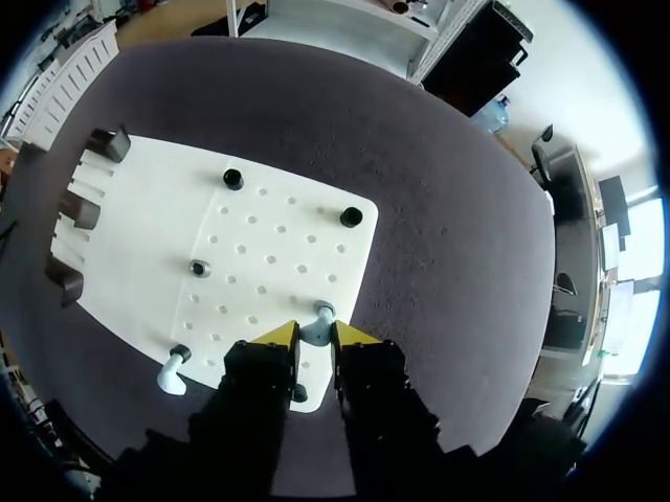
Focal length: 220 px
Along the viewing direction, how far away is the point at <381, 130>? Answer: Roughly 17.4 cm.
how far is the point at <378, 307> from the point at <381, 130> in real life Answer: roughly 15.0 cm
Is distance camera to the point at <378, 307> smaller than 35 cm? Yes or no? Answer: yes
